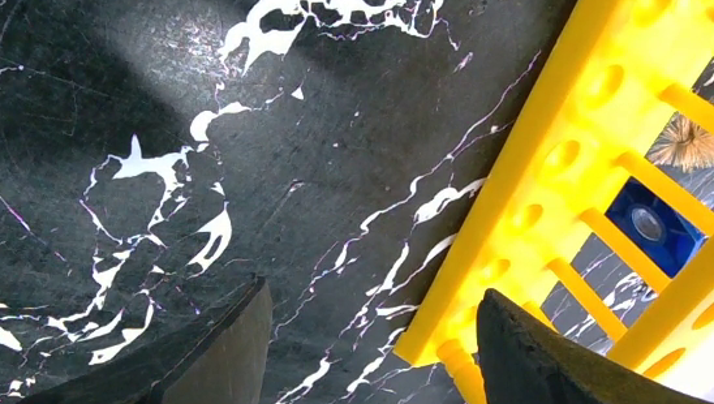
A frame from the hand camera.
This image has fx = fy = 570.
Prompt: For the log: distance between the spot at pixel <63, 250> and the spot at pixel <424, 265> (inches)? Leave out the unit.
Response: 5.7

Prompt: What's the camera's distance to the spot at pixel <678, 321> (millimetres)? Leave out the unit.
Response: 155

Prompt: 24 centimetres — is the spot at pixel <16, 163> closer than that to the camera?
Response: Yes.

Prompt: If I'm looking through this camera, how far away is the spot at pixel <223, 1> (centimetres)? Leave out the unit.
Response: 13.8

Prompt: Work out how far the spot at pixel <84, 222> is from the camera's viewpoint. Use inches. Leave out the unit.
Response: 6.4

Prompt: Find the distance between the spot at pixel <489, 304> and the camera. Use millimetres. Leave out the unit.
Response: 124

